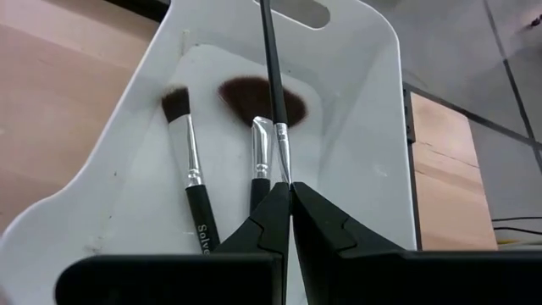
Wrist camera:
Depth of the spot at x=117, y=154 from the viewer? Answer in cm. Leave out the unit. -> 13.6
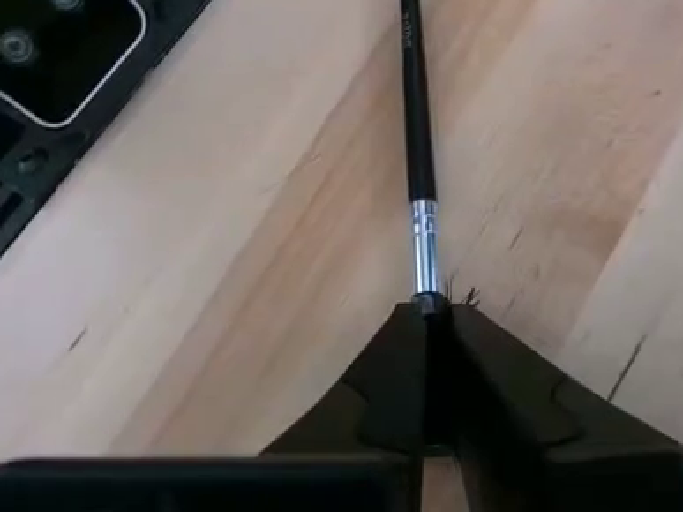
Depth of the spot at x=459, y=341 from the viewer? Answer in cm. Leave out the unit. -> 8.9
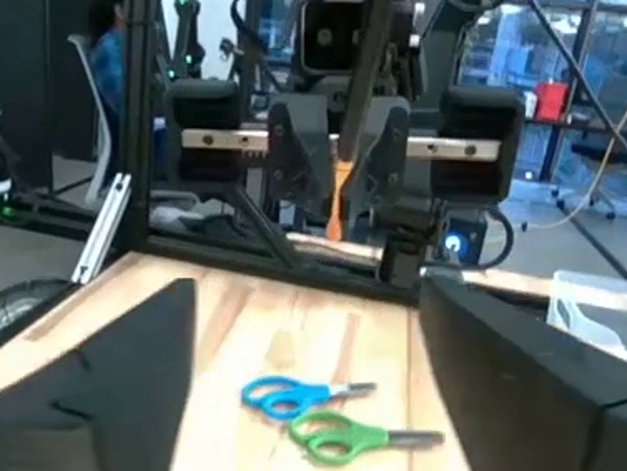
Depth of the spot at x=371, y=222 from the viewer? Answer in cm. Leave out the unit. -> 68.0
